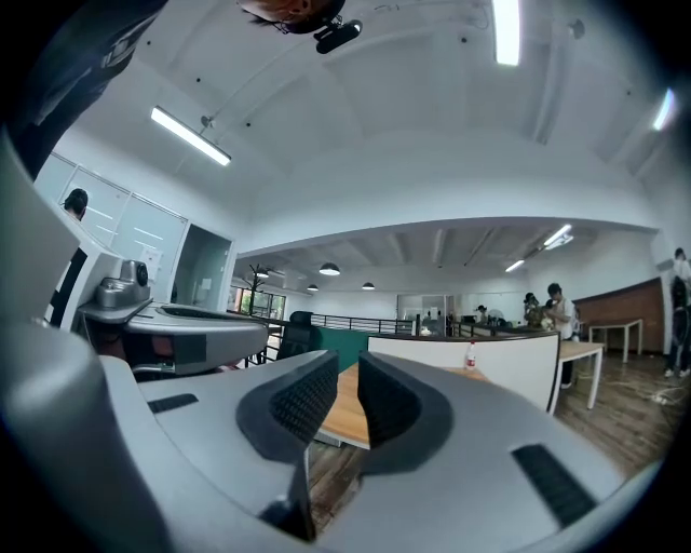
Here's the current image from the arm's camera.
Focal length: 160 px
the spot at x=343, y=274 distance to camera: 6.56 meters
viewer distance to the spot at x=353, y=192: 2.05 meters
lens-to-spot at x=290, y=145 distance: 2.15 meters
closer one (the spot at x=483, y=157, the spot at x=363, y=125): The spot at x=483, y=157
the spot at x=214, y=185-the spot at x=388, y=185 closer to camera: The spot at x=388, y=185
